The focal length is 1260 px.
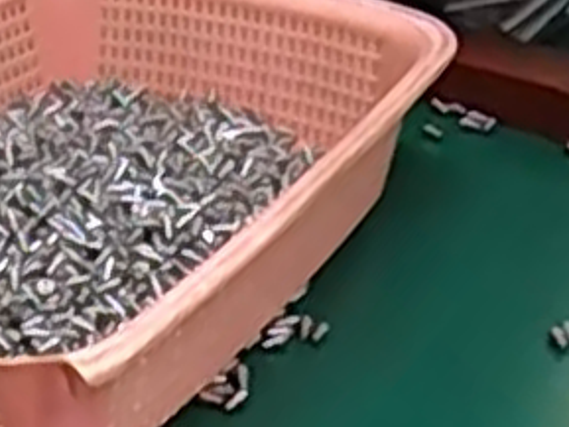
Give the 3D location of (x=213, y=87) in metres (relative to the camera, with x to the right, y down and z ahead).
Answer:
(-0.033, -0.058, 0.589)

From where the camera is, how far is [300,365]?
461 mm

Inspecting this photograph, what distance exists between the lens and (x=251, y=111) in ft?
1.905

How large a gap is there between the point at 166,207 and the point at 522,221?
157 mm

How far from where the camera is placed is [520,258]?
529 millimetres

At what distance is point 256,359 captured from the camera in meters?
0.456

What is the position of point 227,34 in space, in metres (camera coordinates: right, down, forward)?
(-0.027, -0.080, 0.580)

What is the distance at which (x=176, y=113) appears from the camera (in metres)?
0.570

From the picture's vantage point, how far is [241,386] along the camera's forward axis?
44.2 centimetres

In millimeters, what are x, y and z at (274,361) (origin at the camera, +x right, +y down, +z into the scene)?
(-4, 53, 459)

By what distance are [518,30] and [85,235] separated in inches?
12.30

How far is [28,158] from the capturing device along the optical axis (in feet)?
1.645

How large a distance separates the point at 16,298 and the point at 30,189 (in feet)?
0.189

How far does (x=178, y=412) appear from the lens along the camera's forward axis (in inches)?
16.55

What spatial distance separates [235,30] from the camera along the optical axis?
57.8cm

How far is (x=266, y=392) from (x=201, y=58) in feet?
0.655
